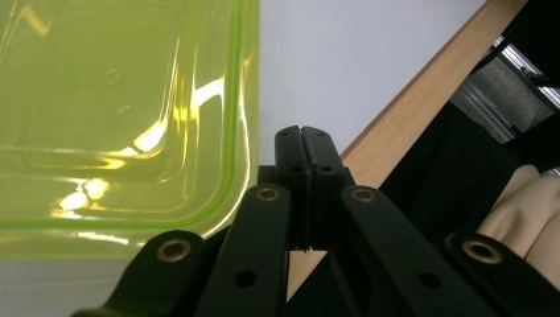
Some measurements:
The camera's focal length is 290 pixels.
(1) Point to the tray. (Use 'missing' if it's out of view.)
Solution: column 120, row 111
(2) Judge whether the surface at column 114, row 28 lies more than 6.3 cm away from the camera.
Solution: Yes
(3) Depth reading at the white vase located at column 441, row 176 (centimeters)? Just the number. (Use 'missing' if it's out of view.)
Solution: missing
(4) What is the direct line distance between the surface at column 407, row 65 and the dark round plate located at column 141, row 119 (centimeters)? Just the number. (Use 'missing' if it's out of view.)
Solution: missing
(5) Which is nearer to the camera, would you say: the surface at column 538, row 172 or the surface at column 143, row 86?
Solution: surface at column 143, row 86
